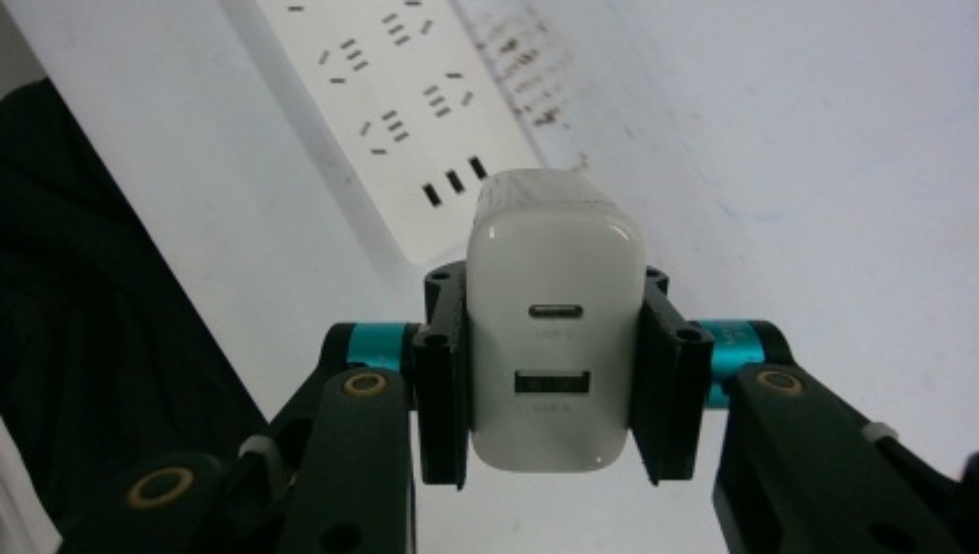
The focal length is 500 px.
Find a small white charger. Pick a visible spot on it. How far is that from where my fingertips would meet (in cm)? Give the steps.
Where the fingertips would meet: at (528, 305), depth ≈ 11.2 cm
Small white charger: at (555, 259), depth ≈ 8.4 cm
Forward = object depth − fingertip depth = 8.4 − 11.2 = -2.8 cm
Right of the fingertips ≈ 0.2 cm
Down from the fingertips ≈ -0.9 cm
Total distance = √(forward² + right² + down²) = √((-2.8)² + 0.2² + (-0.9)²) = 2.9 cm
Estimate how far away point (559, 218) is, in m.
0.082
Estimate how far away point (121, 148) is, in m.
0.292
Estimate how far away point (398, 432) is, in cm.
6.1
